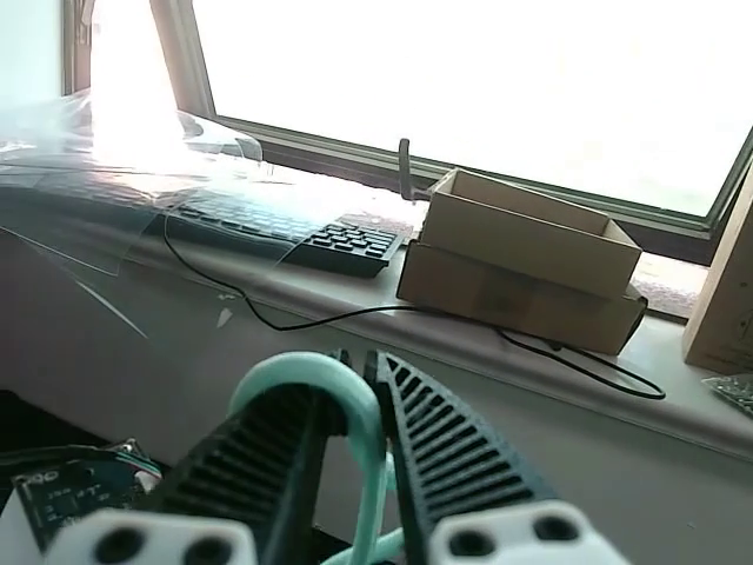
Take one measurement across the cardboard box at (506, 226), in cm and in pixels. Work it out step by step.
Physical size ≈ 13.3 cm
Edges: (431, 203), (635, 266)
Size in pixels = √((635 - 431)² + (266 - 203)²) = 214 px
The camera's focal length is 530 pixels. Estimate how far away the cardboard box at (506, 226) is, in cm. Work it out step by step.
Depth = focal length · physical size / size in pixels = 530 · 13.3 / 214 = 32.9 cm
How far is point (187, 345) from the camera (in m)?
0.450
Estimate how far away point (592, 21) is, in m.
0.540
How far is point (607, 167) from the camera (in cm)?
60.2
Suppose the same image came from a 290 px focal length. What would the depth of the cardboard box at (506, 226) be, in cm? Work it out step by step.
Depth = focal length · physical size / size in pixels = 290 · 13.3 / 214 = 18.0 cm
